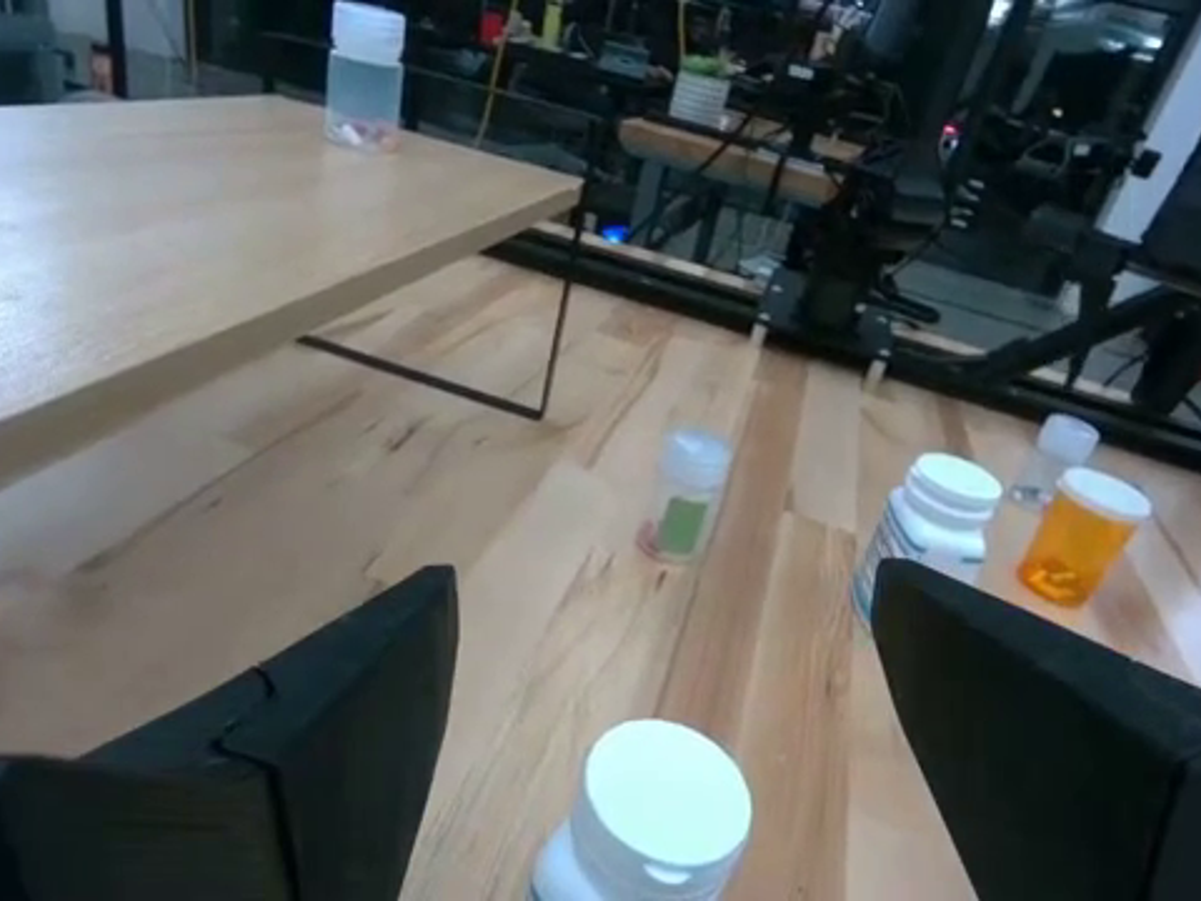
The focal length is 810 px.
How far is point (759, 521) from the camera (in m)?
0.462
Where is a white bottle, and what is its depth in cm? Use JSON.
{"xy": [359, 111], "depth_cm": 38.5}
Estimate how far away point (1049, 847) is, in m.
0.071
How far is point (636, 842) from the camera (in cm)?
16.8
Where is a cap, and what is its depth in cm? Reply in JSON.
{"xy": [1097, 489], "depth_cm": 43.1}
